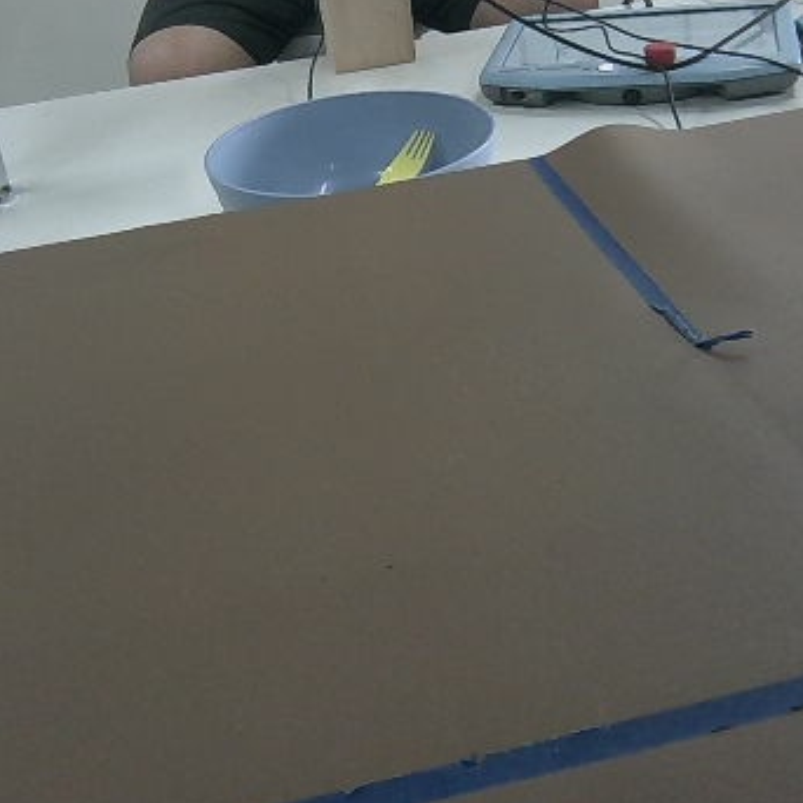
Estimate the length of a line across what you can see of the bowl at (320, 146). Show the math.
True size ≈ 19.4 cm
Edges: (208, 169), (489, 115)
Size in the image = √((489 − 208)² + (169 − 115)²) = 286 px
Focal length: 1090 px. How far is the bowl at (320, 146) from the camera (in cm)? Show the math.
Distance = focal length × true size ÷ size in the image = 1090 × 19.4 ÷ 286 = 73.9 cm
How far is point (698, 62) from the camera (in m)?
0.996
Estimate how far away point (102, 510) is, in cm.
39.4
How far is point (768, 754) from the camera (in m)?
0.276
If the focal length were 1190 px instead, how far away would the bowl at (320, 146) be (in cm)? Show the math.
Distance = focal length × true size ÷ size in the image = 1190 × 19.4 ÷ 286 = 80.7 cm
